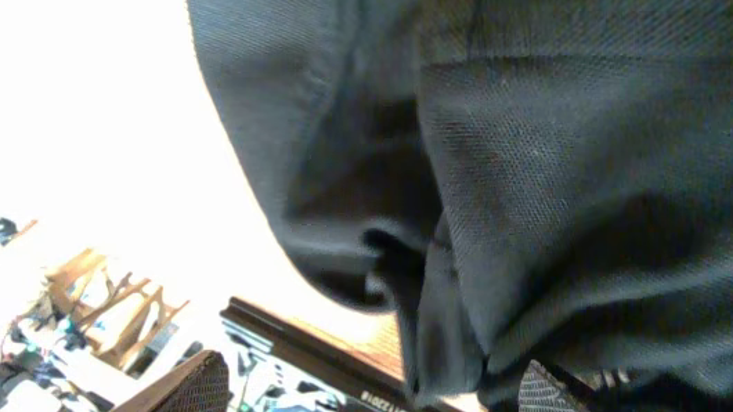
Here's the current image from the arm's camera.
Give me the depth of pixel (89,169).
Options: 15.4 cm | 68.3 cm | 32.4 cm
32.4 cm
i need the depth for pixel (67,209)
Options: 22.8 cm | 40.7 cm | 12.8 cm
40.7 cm
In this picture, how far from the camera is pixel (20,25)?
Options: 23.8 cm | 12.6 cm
23.8 cm
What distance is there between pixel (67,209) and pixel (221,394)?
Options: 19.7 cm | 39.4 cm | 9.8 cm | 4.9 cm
39.4 cm
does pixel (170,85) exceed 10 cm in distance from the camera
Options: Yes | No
Yes
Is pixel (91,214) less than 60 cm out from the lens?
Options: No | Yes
Yes
